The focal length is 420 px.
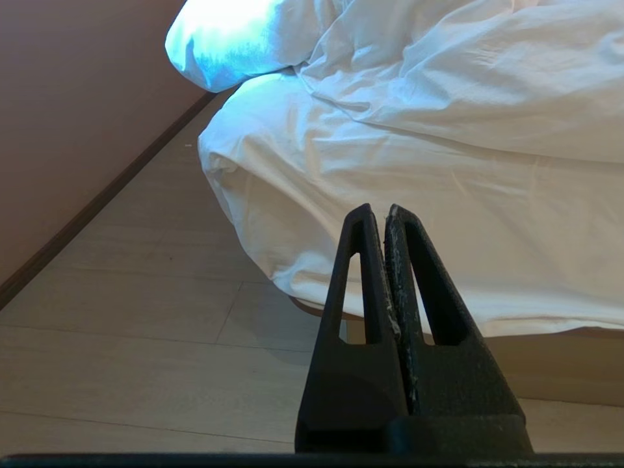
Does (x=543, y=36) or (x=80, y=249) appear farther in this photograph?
(x=80, y=249)

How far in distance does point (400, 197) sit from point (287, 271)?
210 millimetres

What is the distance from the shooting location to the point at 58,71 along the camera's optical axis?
4.053 ft

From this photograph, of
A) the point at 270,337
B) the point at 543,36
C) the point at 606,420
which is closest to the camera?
the point at 543,36

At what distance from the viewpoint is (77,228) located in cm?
132.1

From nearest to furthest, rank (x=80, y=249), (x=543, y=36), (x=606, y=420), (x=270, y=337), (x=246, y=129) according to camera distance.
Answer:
(x=543, y=36)
(x=246, y=129)
(x=606, y=420)
(x=270, y=337)
(x=80, y=249)

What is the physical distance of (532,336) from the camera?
584mm

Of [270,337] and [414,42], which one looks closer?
[414,42]

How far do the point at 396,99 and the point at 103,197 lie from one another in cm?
122.1

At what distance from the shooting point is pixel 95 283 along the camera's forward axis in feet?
3.738

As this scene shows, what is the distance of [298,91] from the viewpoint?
21.40 inches

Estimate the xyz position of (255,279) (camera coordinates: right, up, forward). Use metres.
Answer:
(-0.143, -0.116, 1.098)

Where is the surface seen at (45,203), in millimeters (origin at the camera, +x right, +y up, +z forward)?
(-723, 84, 1217)

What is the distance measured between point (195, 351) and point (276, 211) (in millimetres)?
517

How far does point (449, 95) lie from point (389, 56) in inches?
4.62

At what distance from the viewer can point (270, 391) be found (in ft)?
2.781

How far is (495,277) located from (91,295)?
983mm

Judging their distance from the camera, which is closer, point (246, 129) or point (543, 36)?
point (543, 36)

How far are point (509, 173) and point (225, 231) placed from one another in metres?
0.947

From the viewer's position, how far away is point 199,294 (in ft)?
3.524

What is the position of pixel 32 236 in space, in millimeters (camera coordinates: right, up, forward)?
(-735, -6, 1182)

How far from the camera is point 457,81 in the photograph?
42.3 cm

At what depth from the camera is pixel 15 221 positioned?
3.719 feet
